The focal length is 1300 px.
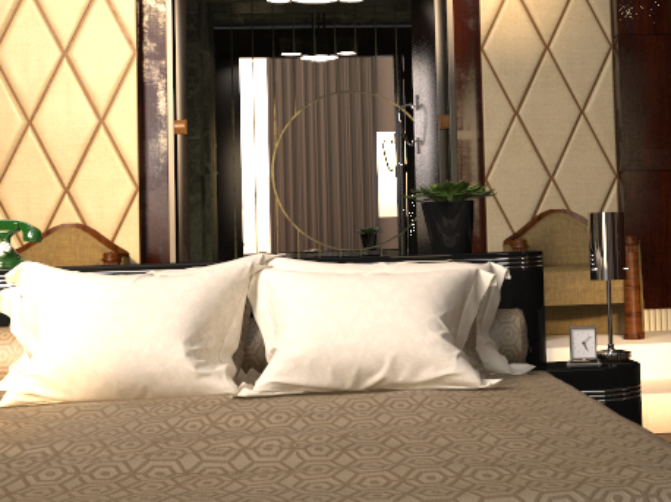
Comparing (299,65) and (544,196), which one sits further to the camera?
(299,65)

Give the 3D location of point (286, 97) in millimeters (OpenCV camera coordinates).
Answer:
(-284, -899, 7626)

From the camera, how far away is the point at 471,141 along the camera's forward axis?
5842mm

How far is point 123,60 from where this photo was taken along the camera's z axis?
5702mm

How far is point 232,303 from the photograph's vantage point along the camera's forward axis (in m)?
2.87

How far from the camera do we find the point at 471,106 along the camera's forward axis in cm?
584

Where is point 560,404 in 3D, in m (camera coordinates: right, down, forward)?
(0.42, 0.29, 2.44)

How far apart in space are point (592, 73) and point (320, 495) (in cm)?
434

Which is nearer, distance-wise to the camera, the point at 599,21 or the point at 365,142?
the point at 599,21

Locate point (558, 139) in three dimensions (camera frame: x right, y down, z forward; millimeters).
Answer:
(992, -493, 5705)

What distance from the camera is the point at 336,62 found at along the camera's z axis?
7623 mm

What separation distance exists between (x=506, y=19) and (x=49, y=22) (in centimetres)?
198

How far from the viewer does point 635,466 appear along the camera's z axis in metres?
1.73

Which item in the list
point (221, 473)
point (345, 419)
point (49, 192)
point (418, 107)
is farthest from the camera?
point (418, 107)

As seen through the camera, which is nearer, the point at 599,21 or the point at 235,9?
the point at 599,21

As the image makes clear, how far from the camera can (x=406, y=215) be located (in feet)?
25.0

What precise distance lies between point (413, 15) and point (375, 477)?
5.04 meters

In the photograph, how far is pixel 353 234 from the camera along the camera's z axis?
763 centimetres

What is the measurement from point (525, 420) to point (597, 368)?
107cm

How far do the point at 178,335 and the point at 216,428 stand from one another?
0.48 metres

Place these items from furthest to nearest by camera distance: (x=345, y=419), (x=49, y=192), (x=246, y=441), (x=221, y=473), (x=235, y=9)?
1. (x=235, y=9)
2. (x=49, y=192)
3. (x=345, y=419)
4. (x=246, y=441)
5. (x=221, y=473)

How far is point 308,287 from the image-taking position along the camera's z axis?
2.82 m

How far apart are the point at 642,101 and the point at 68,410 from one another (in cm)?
368
